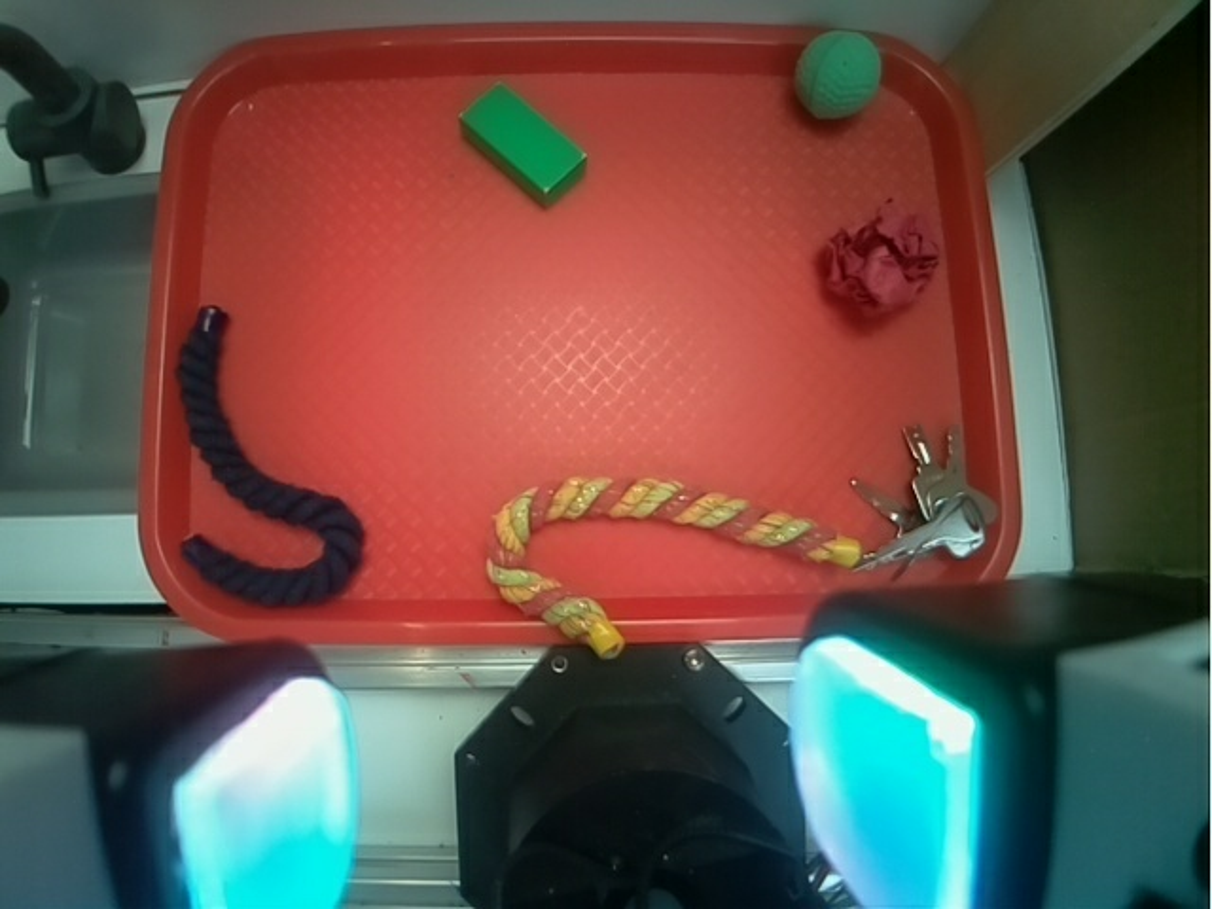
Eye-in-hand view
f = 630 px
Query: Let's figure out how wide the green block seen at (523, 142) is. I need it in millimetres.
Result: About 32 millimeters
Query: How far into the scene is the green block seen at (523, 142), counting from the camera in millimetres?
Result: About 300 millimeters
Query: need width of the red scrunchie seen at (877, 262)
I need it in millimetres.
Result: About 57 millimeters
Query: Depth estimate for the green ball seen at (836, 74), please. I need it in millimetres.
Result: About 286 millimeters
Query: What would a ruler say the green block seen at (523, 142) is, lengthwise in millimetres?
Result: About 64 millimeters
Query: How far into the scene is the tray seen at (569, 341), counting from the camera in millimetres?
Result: About 301 millimeters
